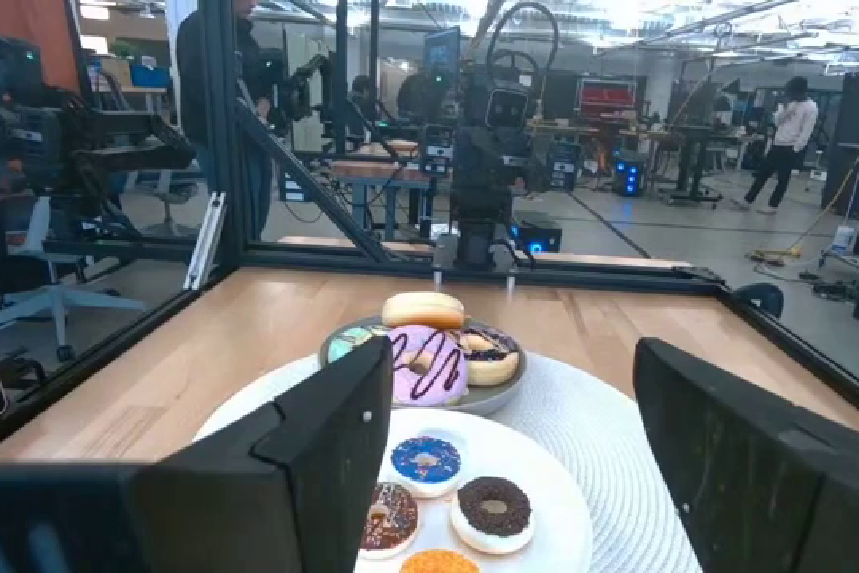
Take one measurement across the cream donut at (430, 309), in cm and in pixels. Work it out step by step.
True span ≈ 7.9 cm
Opposite edges: (382, 311), (463, 311)
Span in pixels = 463 − 382 = 81 px
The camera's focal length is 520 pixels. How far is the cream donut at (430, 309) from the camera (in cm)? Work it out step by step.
Distance from the camera = focal length × true span / span in pixels = 520 × 7.9 / 81 = 50.7 cm
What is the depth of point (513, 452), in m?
0.37
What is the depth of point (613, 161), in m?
4.93
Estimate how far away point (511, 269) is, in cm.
76.3
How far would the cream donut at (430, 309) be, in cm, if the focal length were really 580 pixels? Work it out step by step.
Distance from the camera = focal length × true span / span in pixels = 580 × 7.9 / 81 = 56.6 cm
